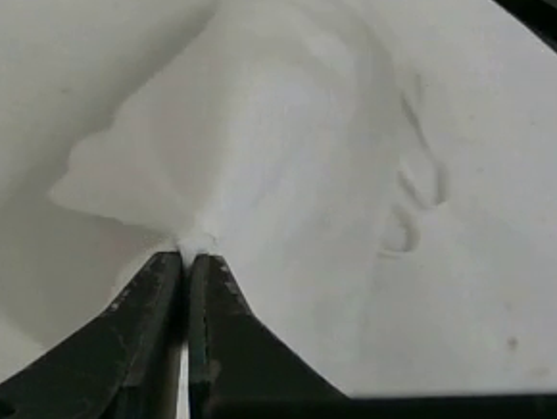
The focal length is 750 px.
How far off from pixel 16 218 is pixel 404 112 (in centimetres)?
28.6

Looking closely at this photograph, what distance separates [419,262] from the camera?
0.49 meters

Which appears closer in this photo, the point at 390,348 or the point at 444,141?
the point at 390,348

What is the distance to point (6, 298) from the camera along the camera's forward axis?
1.038ft

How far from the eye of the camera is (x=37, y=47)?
358 mm

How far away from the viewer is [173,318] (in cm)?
13.0

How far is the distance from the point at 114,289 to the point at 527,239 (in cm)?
33.9

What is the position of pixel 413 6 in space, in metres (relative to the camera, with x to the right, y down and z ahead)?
(0.099, -0.149, 0.559)

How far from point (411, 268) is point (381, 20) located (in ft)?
0.58

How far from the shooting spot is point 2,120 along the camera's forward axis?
337 millimetres

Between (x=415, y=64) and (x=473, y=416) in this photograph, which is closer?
(x=473, y=416)

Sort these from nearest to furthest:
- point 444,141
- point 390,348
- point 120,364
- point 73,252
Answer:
point 120,364
point 73,252
point 390,348
point 444,141

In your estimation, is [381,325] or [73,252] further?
[381,325]

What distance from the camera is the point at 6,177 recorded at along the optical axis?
0.33 metres

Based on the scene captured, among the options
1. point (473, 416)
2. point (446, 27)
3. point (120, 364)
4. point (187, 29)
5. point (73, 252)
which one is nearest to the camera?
point (473, 416)

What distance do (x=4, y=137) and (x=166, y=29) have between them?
0.391 feet

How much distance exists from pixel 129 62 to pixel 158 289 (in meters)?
0.29

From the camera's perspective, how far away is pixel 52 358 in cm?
9.1

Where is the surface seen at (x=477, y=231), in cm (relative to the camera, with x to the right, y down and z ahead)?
(13.6, 1.5, 53.2)

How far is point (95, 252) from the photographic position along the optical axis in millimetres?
348

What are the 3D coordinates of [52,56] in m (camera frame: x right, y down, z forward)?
(-0.112, -0.076, 0.362)

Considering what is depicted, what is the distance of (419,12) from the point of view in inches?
22.15

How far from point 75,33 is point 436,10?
0.31 metres
